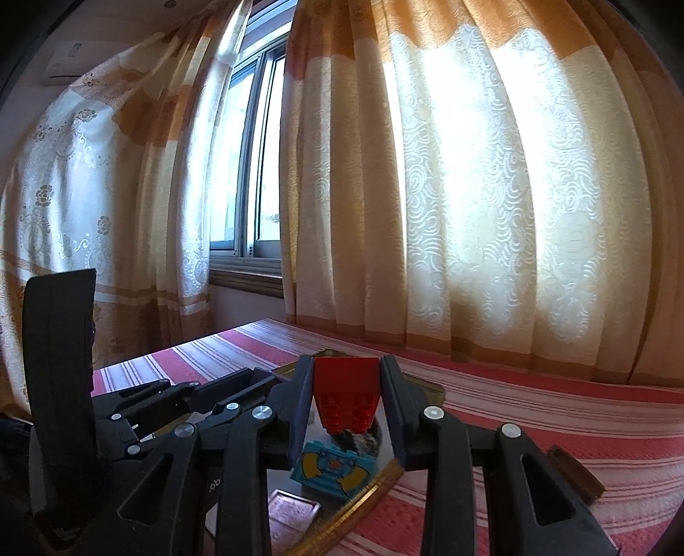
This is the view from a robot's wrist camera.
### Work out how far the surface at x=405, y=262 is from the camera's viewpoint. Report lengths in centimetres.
The camera is 48.3 centimetres from the surface at x=405, y=262.

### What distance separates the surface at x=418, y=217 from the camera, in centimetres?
Depth: 43.0 centimetres.

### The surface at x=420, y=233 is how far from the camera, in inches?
Looks like 17.2 inches.

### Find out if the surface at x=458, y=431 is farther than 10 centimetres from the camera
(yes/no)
No

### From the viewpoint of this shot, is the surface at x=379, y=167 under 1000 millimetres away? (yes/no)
Yes

